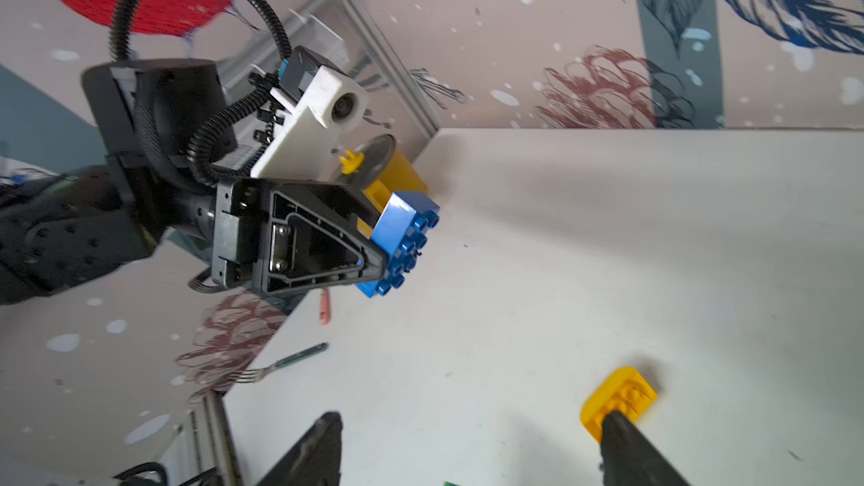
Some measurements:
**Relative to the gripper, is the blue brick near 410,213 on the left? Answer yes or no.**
yes

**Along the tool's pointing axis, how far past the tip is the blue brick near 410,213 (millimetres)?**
119 mm

